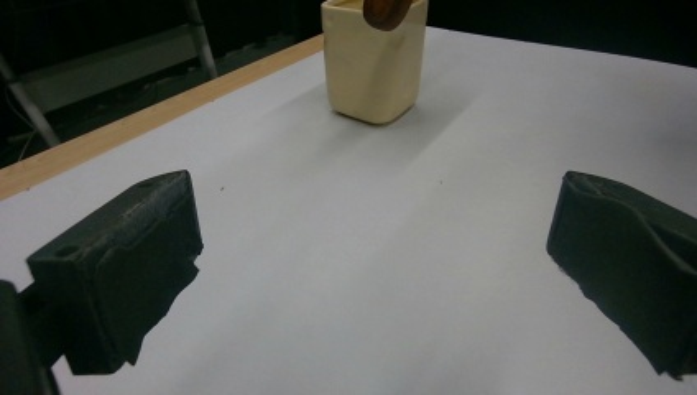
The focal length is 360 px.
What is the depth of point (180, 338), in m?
0.203
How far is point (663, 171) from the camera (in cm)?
30.5
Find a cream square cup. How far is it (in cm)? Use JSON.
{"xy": [373, 58], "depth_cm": 32.4}
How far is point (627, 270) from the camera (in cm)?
6.2
